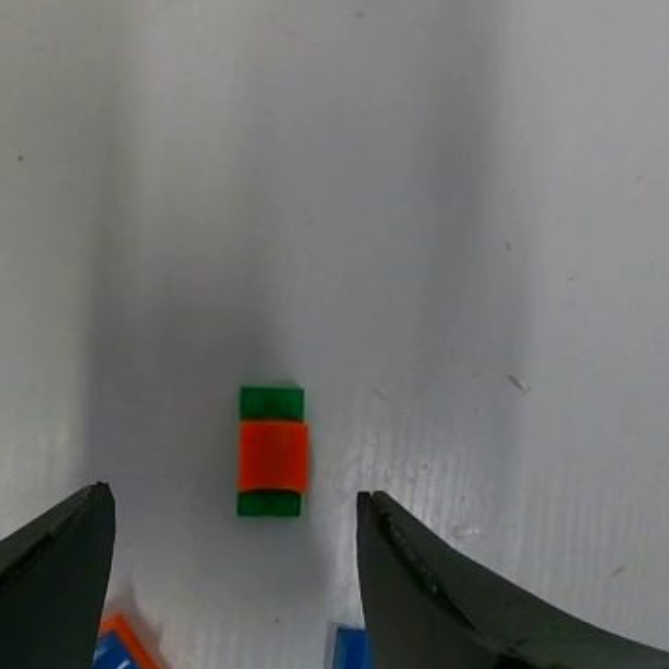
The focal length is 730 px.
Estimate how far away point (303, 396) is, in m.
0.181
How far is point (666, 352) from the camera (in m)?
0.189
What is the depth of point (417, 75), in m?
0.178
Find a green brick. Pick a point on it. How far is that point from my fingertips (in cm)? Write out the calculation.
Where the fingertips would meet: pixel (232, 505), depth: about 14.9 cm
Green brick: pixel (261, 404), depth: about 17.8 cm
Forward = object depth - fingertip depth = 17.8 - 14.9 = 2.9 cm
Right of the fingertips: about 0.6 cm
Down from the fingertips: about -2.1 cm
Distance = sqrt(forward^2 + right^2 + down^2) = sqrt(2.9^2 + 0.6^2 + (-2.1)^2) = 3.6 cm
